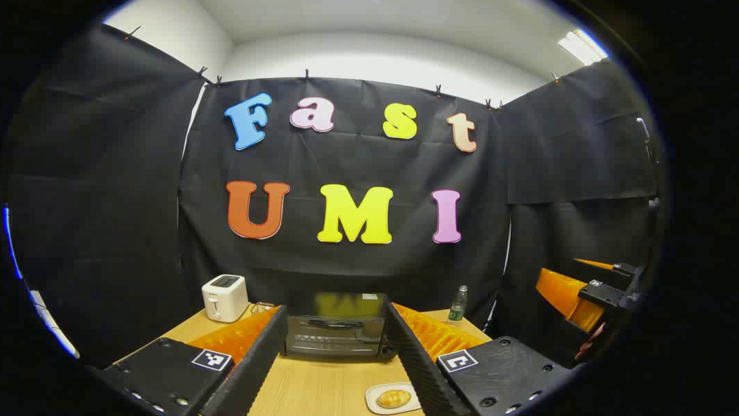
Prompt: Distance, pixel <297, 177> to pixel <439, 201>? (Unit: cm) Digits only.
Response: 66.1

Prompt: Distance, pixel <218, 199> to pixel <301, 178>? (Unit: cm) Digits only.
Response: 41.4

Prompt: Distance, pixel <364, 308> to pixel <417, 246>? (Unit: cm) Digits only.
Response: 51.7

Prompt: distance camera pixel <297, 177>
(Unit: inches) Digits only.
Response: 36.6

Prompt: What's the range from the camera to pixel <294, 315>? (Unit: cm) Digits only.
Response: 43.5

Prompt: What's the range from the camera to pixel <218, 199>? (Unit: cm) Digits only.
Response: 83.7

